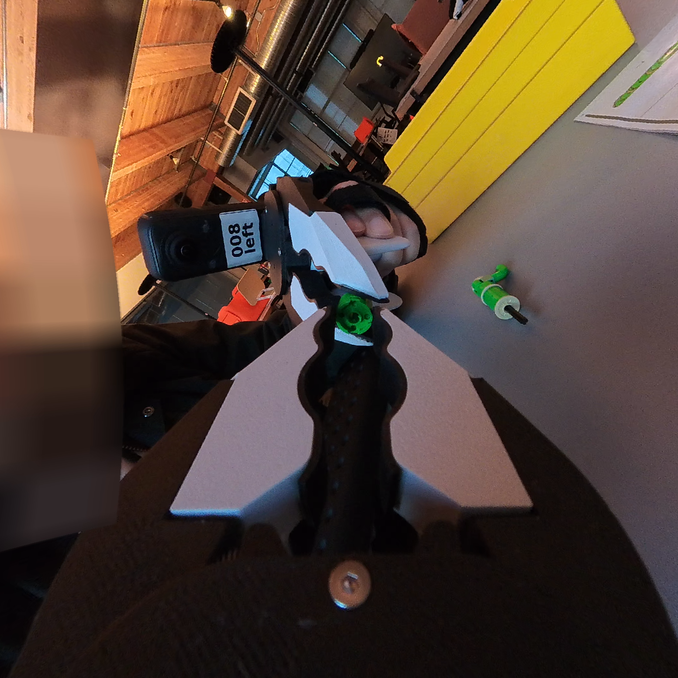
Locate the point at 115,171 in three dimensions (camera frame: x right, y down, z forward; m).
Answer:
(-2.673, -2.000, 4.405)

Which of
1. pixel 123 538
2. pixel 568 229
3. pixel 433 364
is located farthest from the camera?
pixel 568 229

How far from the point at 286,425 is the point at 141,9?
4221mm

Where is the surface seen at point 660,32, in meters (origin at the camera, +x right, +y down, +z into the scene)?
(0.274, -0.260, 0.287)

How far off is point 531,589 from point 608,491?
4.82 inches

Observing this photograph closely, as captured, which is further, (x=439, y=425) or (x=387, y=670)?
(x=439, y=425)

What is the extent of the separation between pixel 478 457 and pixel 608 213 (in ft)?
0.77

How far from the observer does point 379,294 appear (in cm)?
14.7

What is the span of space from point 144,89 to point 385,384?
5.93m

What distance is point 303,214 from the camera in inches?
7.45

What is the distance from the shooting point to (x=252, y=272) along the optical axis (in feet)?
10.73

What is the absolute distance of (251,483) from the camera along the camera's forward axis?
6.9cm

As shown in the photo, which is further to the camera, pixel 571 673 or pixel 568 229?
pixel 568 229

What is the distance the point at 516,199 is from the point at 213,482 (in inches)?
14.71

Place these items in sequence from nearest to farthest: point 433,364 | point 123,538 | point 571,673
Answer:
point 571,673
point 123,538
point 433,364

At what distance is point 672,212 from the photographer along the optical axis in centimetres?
18.1

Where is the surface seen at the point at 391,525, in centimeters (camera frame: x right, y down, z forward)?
(3.6, 12.5, 23.1)

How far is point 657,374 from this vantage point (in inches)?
5.66

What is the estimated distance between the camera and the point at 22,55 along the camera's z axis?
2625 millimetres

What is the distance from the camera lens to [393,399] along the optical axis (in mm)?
99

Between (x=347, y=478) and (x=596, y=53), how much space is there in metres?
0.45

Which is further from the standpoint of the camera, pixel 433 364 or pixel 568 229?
pixel 568 229

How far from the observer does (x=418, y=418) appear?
3.22 inches
